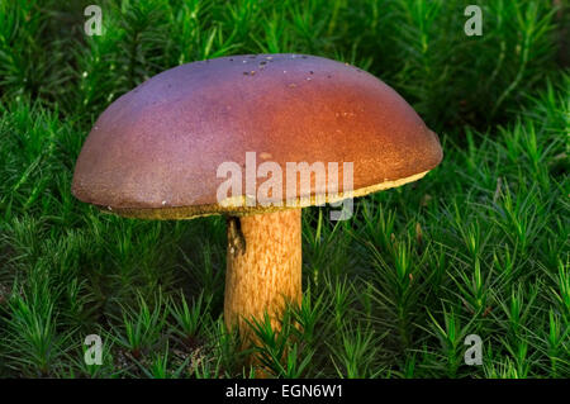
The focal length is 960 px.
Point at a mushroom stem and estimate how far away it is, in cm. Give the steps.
Pixel: (262, 266)
Edges: (246, 333), (276, 212)
Span in pixels = √((276 - 246)² + (333 - 212)²) = 125 px
Physical span ≈ 3.6 cm
Depth = focal length × physical span / span in pixels = 960 × 3.6 / 125 = 27.6 cm
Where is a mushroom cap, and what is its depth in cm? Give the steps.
Pixel: (242, 120)
Edges: (80, 153), (419, 118)
Span in pixels = √((419 - 80)² + (153 - 118)²) = 341 px
Physical span ≈ 8.6 cm
Depth = focal length × physical span / span in pixels = 960 × 8.6 / 341 = 24.2 cm
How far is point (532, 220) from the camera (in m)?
0.311
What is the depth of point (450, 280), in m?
0.291
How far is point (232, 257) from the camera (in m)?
0.283
